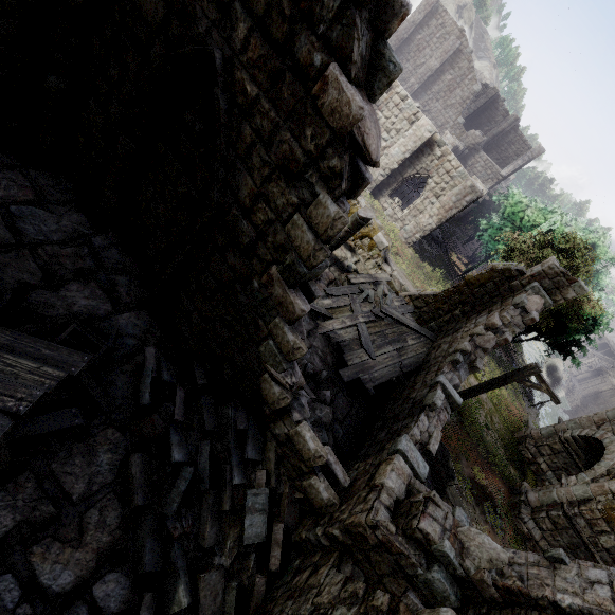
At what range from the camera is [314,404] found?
7.30 meters

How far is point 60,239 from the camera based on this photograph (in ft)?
20.3

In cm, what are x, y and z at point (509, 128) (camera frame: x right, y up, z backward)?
(2598, 2291, -4292)

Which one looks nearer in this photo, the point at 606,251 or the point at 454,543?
the point at 454,543

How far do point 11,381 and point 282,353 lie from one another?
131 inches

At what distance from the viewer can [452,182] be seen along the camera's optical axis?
22504mm

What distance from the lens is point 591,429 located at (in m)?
17.2

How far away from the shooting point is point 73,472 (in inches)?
183

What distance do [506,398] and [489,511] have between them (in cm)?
1140

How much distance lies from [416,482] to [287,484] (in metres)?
2.14

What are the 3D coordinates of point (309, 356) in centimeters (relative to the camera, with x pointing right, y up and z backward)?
(8, -130, -908)

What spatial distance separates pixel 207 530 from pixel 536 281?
11670mm

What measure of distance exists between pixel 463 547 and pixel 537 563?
2.81ft

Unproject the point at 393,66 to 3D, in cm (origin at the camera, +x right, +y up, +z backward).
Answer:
(93, 260, -363)

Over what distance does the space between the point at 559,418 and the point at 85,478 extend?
23467mm

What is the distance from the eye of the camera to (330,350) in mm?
9844

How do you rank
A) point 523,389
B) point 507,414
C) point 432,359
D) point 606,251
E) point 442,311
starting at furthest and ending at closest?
point 606,251 → point 523,389 → point 507,414 → point 442,311 → point 432,359

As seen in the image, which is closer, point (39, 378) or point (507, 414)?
point (39, 378)

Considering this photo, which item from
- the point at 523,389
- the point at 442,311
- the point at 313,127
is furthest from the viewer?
the point at 523,389

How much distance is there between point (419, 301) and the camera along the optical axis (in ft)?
44.6

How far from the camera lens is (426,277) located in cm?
2405

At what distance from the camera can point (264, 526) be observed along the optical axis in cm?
521
